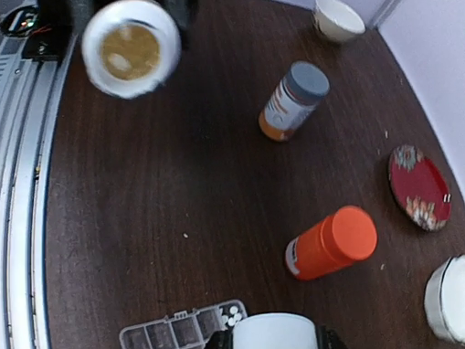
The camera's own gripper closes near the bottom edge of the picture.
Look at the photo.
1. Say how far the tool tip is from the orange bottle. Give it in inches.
7.4 in
